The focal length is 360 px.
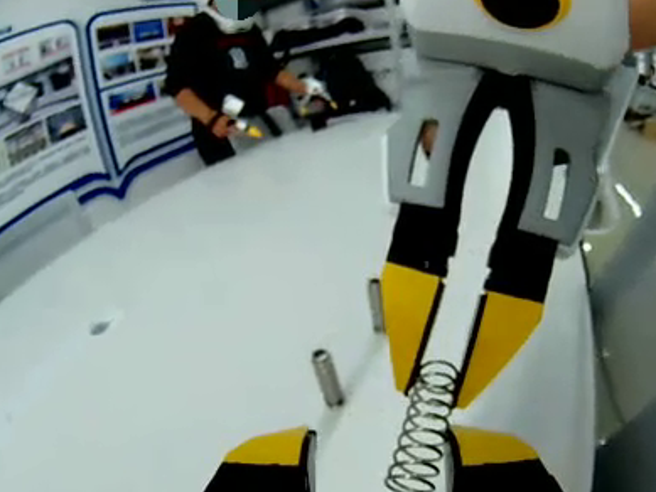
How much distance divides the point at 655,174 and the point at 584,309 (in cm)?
296.7

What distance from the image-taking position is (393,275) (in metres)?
0.121

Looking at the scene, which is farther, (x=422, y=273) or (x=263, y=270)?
(x=263, y=270)

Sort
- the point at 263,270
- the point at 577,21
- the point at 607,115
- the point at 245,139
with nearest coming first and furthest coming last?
the point at 577,21
the point at 607,115
the point at 263,270
the point at 245,139

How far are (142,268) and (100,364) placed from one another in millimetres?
257

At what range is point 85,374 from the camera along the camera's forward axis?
1.182 ft

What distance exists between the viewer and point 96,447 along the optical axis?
0.849 ft

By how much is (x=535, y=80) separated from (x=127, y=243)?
857 millimetres

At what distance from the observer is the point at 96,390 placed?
1.095ft

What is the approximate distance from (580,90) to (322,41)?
99.06 inches

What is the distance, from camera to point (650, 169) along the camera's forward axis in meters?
2.034

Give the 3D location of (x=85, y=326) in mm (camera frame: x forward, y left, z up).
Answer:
(464, 392, -119)

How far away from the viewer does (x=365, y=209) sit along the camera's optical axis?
2.045ft

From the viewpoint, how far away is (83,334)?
0.443 metres

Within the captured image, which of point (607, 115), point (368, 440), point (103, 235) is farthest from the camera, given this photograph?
point (103, 235)

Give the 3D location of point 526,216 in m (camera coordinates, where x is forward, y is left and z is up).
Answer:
(0.107, -0.067, 0.011)

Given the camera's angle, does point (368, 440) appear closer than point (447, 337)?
Yes

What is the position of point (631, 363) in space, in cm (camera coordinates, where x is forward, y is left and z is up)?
(21.3, -25.9, -10.0)

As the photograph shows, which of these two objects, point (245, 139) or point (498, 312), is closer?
point (498, 312)

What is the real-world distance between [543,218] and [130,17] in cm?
271.9

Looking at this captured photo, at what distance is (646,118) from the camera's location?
9.547 ft

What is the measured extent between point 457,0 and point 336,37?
247.7 cm

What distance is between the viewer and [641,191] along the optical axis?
5.712 ft
